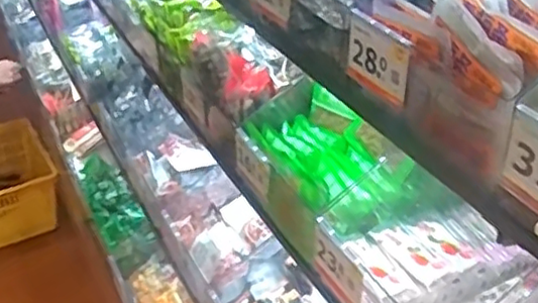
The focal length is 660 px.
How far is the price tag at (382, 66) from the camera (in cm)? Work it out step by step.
Endpoints: (354, 15), (402, 106)
Actual size ≈ 9.6 cm
Apparent size = √((402 − 354)² + (106 − 15)²) = 103 px
Depth = focal length × actual size ÷ apparent size = 660 × 9.6 ÷ 103 = 61.5 cm
